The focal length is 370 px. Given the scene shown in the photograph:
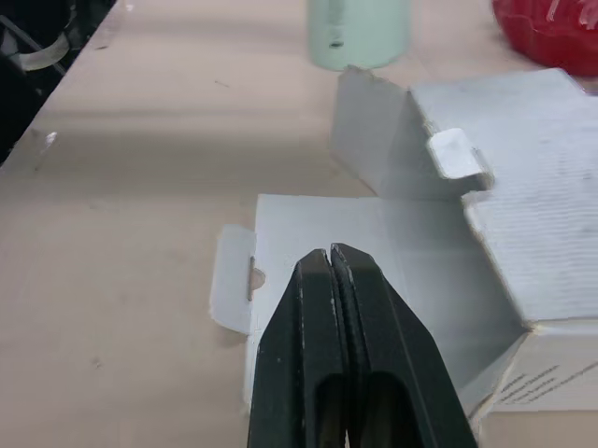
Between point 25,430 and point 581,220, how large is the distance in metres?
0.227

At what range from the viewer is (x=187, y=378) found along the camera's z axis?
0.532 feet

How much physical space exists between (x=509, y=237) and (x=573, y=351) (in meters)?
0.041

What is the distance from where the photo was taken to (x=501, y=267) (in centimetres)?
12.2

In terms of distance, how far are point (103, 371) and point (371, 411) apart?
0.145 metres

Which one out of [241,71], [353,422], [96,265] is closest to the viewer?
[353,422]

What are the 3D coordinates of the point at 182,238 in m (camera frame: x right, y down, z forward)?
(-0.069, 0.008, 0.218)

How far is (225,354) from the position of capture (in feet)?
0.561

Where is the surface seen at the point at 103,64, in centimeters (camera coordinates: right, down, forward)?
(-19.8, -16.2, 36.7)

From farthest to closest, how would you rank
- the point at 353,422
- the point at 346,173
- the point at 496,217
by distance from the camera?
the point at 346,173
the point at 496,217
the point at 353,422

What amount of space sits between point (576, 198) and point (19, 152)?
1.101 ft

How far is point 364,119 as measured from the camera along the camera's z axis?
0.787 ft

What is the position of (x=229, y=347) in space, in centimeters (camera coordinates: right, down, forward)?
(-3.3, 5.8, 17.3)

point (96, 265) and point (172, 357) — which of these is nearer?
point (172, 357)

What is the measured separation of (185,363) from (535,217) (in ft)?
0.518

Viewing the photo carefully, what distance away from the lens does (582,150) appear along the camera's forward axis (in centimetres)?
15.5

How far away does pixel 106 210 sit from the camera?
0.229 m

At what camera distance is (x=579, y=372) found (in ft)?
0.434

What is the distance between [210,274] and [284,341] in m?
0.143

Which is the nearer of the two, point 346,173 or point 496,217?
point 496,217

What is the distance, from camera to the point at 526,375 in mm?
132

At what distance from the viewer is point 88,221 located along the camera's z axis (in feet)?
0.728

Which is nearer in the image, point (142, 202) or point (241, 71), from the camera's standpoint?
point (142, 202)
